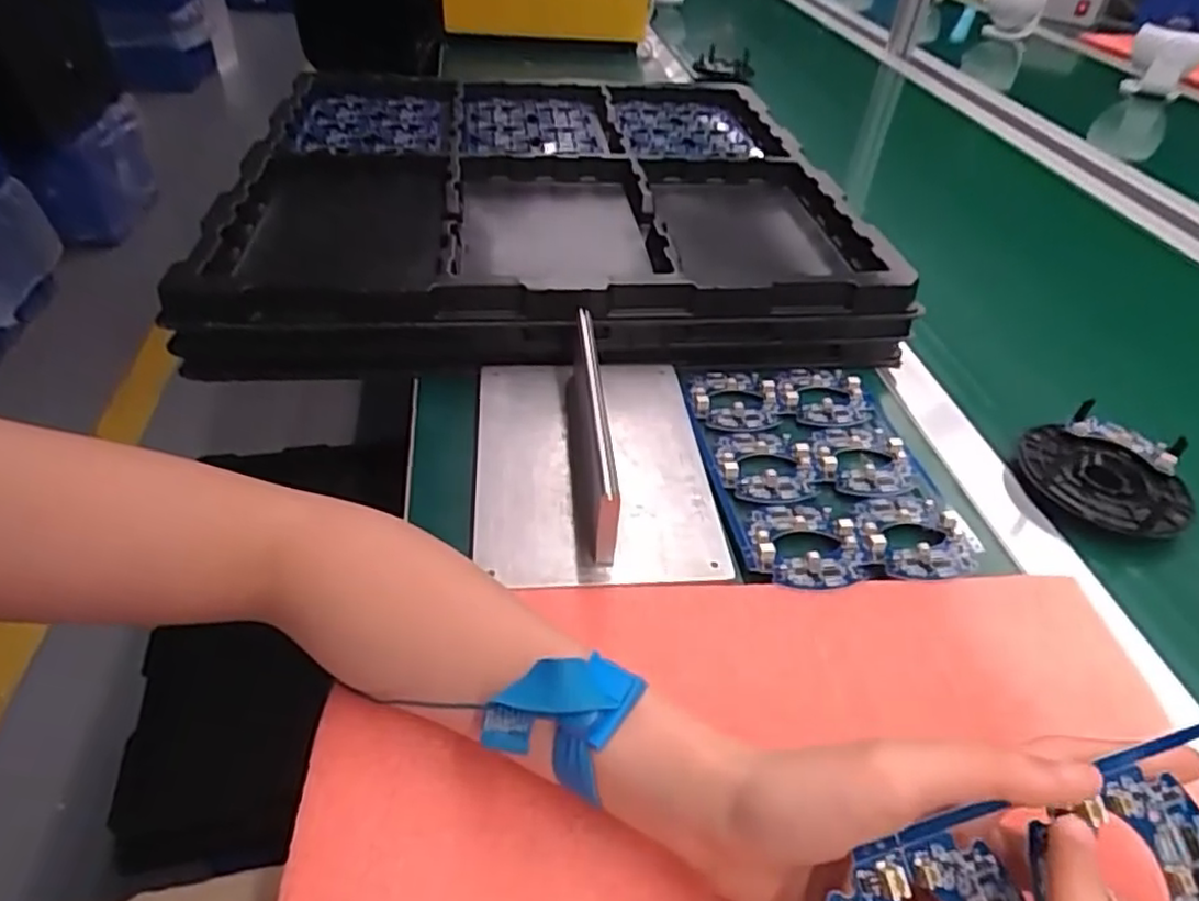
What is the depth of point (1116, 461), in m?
0.455
